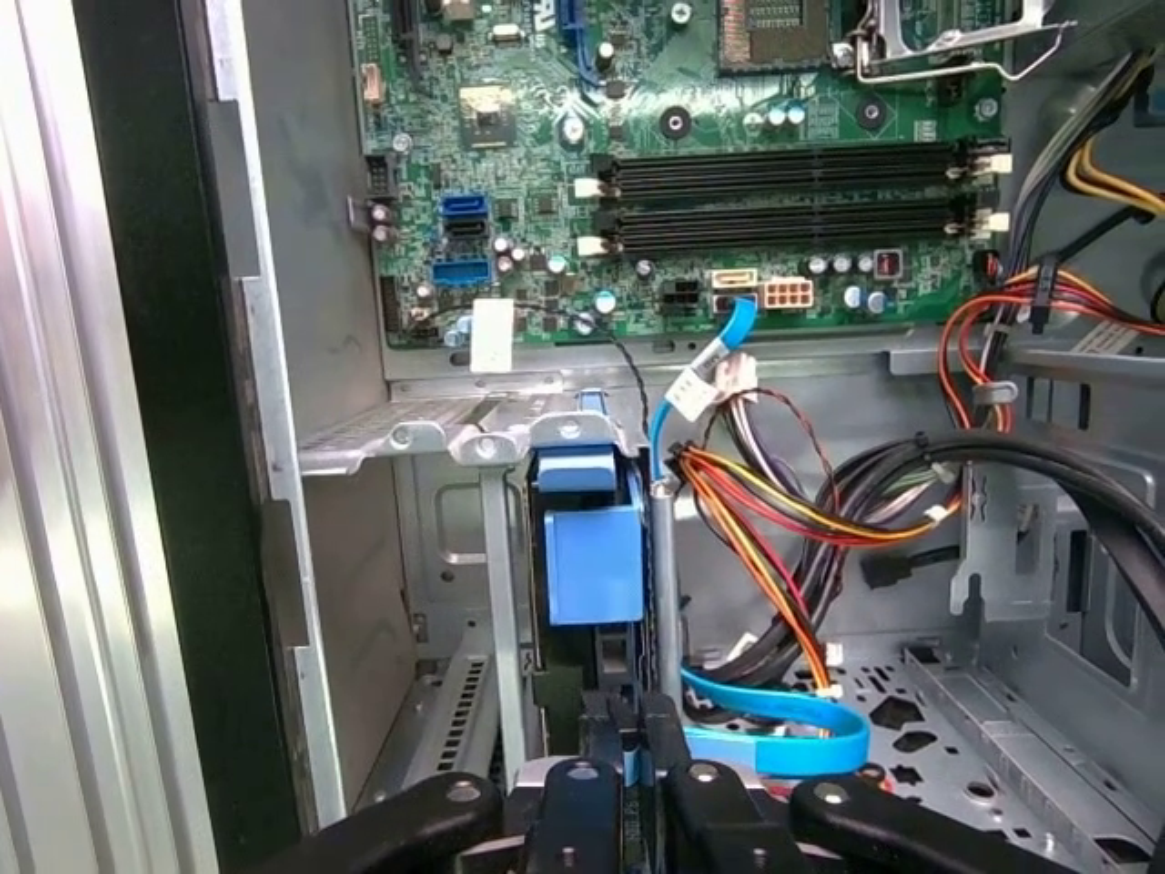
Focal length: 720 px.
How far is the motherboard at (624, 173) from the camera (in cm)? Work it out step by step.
Real span ≈ 23.8 cm
Edge pixels: (368, 173), (996, 173)
Span in pixels = 996 - 368 = 628 px
Depth = focal length · real span / span in pixels = 720 · 23.8 / 628 = 27.3 cm
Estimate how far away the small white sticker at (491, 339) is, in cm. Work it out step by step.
Real span ≈ 2.4 cm
Edge pixels: (490, 372), (493, 300)
Span in pixels = √((493 - 490)² + (372 - 300)²) = 72 px
Depth = focal length · real span / span in pixels = 720 · 2.4 / 72 = 24.0 cm
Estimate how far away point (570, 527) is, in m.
0.158
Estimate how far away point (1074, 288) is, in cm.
25.0
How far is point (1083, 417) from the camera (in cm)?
24.2
